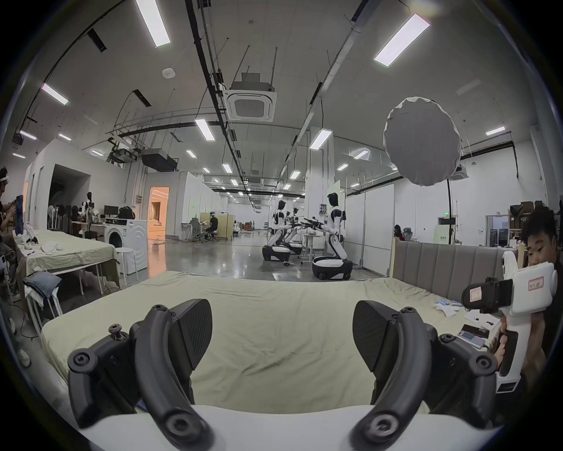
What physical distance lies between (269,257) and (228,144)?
13.768 feet

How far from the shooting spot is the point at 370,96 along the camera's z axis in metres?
3.84

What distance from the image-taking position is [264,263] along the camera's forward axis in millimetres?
3975

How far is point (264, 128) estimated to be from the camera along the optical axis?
21.741 ft

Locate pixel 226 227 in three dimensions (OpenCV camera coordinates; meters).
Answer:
(-2.678, 0.059, 7.853)

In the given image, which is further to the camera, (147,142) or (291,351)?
(147,142)

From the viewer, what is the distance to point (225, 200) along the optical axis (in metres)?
8.36

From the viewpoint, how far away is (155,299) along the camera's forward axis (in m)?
0.64

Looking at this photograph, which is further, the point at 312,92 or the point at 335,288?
the point at 312,92

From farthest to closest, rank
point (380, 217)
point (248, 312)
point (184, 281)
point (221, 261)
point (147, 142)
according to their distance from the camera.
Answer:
point (147, 142) → point (221, 261) → point (380, 217) → point (184, 281) → point (248, 312)

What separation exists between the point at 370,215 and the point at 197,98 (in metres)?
6.51

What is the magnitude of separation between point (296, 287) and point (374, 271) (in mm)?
2787

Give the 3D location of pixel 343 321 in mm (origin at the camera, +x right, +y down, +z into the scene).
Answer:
(277, 425, 634)

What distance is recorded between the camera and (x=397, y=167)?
4.499ft

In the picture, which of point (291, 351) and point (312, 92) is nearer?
point (291, 351)

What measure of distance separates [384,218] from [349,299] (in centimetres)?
263.6

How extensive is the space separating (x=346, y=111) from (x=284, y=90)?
7.920 ft

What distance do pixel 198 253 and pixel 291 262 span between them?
2.73 metres

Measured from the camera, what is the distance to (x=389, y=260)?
2.66 meters

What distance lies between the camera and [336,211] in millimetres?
2760

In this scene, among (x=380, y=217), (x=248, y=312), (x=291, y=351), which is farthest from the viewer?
(x=380, y=217)

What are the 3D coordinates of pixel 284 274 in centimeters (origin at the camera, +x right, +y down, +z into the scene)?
(5.0, 93.4, 310.6)

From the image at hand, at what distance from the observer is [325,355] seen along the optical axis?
1.360ft
